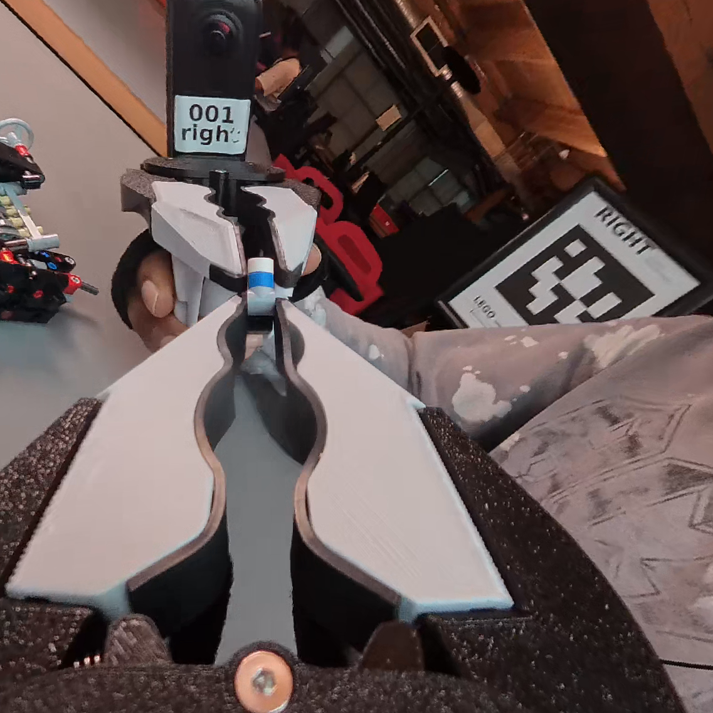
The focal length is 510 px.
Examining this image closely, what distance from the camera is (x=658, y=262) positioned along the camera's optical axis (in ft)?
2.681

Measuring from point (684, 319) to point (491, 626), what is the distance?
41.8 centimetres

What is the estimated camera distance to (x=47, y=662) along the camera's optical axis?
5.1 centimetres

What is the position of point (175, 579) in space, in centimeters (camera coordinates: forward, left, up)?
(6.4, 2.5, -3.0)

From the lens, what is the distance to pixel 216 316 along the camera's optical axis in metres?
0.119

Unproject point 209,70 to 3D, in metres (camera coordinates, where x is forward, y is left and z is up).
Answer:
(0.241, 0.076, 0.142)

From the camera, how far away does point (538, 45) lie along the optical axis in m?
5.389

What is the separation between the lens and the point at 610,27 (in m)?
3.857

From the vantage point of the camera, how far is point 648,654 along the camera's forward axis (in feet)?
0.215

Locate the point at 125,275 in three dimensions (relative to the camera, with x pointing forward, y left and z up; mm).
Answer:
(209, 106, 36)

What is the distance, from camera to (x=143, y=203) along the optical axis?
18.7 cm

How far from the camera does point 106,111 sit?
21.36 inches

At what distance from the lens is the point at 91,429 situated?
3.21 inches
